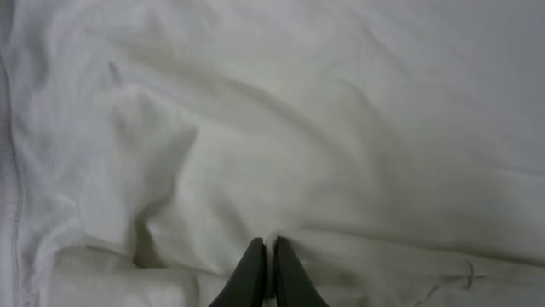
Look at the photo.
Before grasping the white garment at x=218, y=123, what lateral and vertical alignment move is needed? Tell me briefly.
Move 1.0 inches left and 1.1 inches up.
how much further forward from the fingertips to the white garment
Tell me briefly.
About 2.1 inches.
